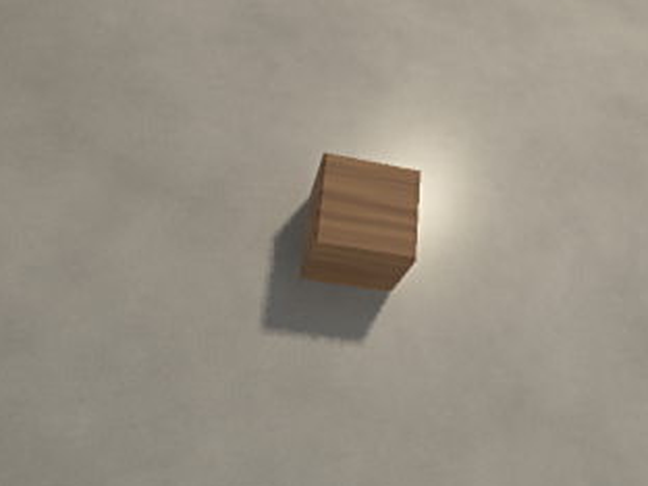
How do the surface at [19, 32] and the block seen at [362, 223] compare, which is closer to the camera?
block seen at [362, 223]
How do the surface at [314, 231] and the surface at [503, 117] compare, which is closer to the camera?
surface at [314, 231]
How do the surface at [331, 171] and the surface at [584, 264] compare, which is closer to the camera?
surface at [331, 171]
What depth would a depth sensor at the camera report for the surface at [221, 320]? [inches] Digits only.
9.8
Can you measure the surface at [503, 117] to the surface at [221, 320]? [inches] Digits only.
6.2
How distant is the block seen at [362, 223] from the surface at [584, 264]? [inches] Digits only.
4.4
